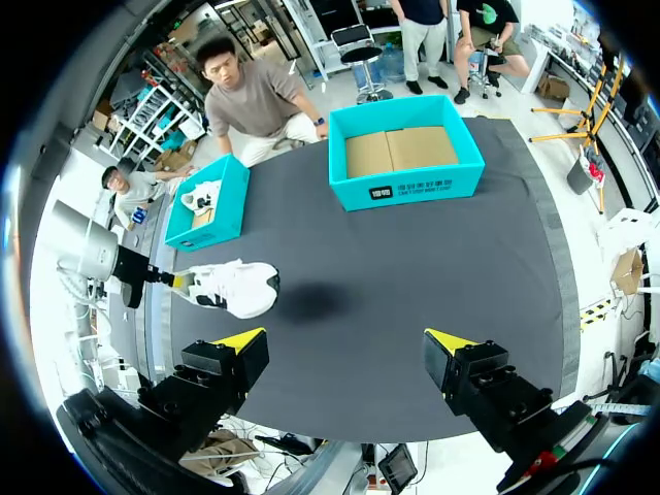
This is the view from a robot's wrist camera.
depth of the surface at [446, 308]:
18 inches
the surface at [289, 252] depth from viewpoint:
25 inches
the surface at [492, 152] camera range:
21 inches
